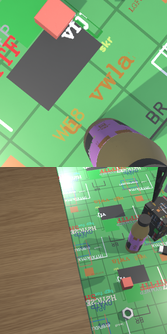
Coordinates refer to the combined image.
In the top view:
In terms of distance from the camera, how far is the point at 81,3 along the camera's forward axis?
0.313m

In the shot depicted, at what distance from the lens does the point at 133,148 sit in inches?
8.08

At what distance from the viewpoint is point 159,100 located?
32.2 centimetres

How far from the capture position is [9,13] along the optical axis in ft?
1.004

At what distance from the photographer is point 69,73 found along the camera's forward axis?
12.31 inches
